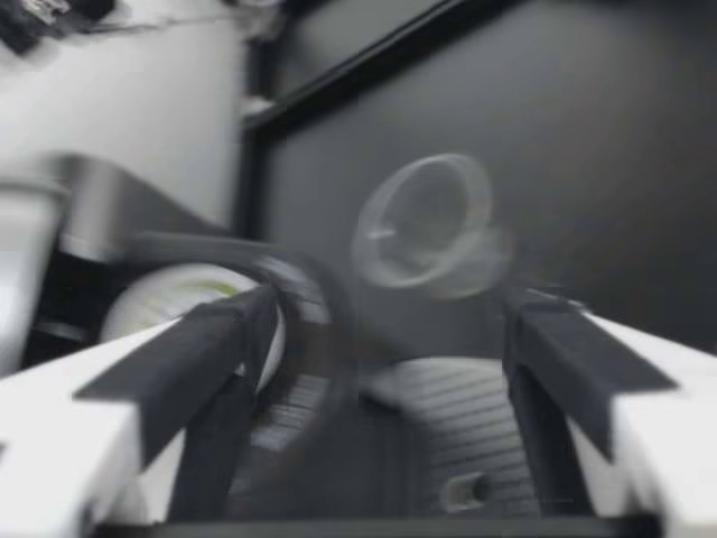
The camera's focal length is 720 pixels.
**Question:** Distance to the surface at x=422, y=334 exceeds distance to the surface at x=490, y=397 by how much?
**Answer:** 0.088 m

